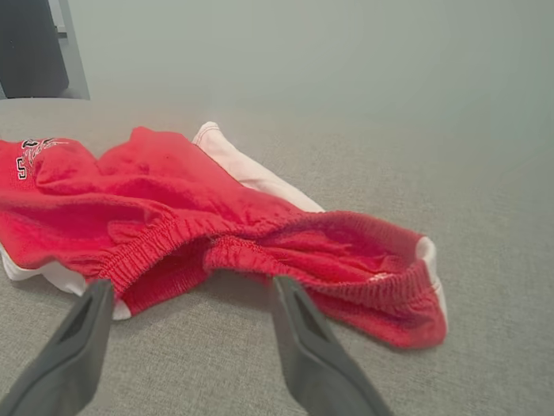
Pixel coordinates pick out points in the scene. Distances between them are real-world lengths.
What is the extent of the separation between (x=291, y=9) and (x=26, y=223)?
639 mm

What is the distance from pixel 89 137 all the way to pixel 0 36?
1411 mm

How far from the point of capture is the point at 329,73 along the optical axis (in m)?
0.767

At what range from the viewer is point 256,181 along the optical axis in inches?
11.48

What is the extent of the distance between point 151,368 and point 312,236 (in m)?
0.113

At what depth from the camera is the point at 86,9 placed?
2.708 ft

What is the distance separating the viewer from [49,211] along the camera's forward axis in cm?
21.8

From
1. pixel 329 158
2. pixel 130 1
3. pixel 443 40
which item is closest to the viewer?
pixel 329 158

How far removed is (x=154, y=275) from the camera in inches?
8.39

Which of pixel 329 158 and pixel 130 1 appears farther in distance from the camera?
pixel 130 1

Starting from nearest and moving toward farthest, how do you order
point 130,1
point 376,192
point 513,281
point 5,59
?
point 513,281, point 376,192, point 130,1, point 5,59

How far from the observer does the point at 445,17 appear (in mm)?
683

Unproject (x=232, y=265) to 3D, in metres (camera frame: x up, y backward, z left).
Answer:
(-0.029, -0.199, 0.023)

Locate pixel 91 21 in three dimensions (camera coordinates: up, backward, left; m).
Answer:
(0.413, -0.838, 0.404)

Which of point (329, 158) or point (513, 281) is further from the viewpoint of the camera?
point (329, 158)

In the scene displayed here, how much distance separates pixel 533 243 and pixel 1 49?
1.756m

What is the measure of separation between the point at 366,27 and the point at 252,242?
2.003 feet

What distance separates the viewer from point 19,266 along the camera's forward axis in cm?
20.5

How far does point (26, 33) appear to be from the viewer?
1.542 m

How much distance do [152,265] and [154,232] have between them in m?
0.018

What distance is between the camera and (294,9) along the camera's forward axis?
0.729 metres

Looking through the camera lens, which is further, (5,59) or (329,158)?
(5,59)

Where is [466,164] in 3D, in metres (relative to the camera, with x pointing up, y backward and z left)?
(0.034, -0.372, -0.154)
